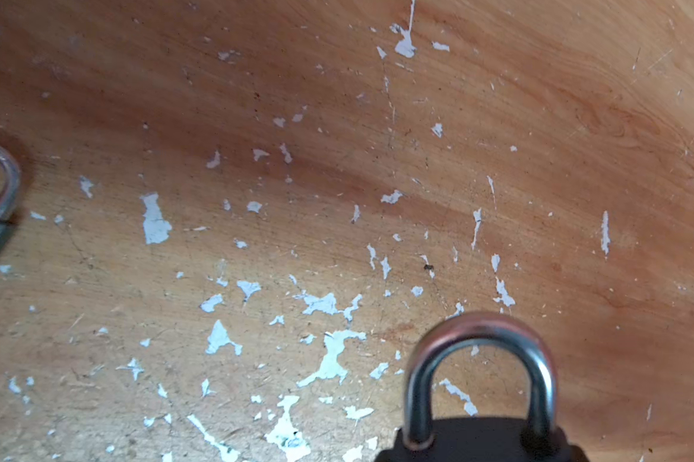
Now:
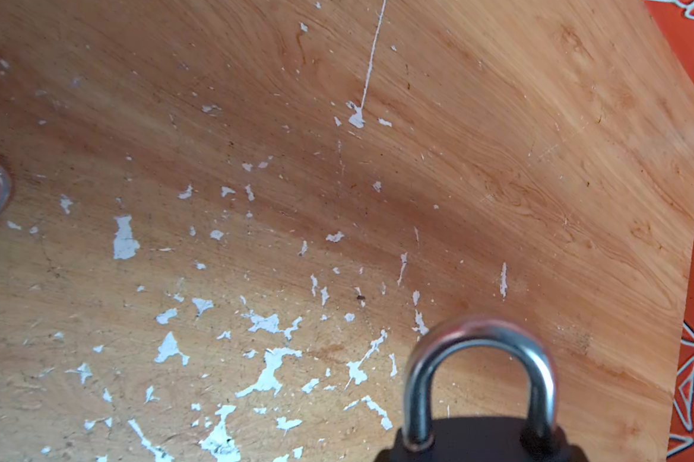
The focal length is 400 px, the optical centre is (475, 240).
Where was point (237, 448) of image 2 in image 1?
[306, 440]
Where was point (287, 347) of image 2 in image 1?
[348, 330]
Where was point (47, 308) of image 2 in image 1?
[87, 303]
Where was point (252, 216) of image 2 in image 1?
[291, 181]
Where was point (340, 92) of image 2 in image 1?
[381, 13]
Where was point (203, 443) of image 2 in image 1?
[268, 437]
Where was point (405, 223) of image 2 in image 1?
[476, 172]
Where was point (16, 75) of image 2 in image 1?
[9, 41]
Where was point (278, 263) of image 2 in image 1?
[327, 234]
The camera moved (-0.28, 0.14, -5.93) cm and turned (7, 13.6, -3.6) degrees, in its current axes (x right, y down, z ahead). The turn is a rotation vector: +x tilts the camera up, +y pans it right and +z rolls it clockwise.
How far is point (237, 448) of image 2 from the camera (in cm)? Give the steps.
Same point in image 1: (306, 440)
Lens distortion: small, but non-square pixels can throw off triangulation
Depth by eye ~ 22.0 cm
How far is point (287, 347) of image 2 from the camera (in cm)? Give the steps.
Same point in image 1: (348, 330)
Lens distortion: small
Corrected for the turn = (348, 330) rotated by (-7, -13.6, 3.6) degrees = (217, 385)
Shift in x = 217 - 287 = -70 px
Pixels from centre = 217 - 475 = -258 px
Depth = (focal length * move right - pixels from centre * move ahead) / shift = (400 * (-0.28) - (-258) * (-5.93)) / (-70) = (-112 - 1529.94) / (-70) = -1641.94 / (-70) = 23.5 cm
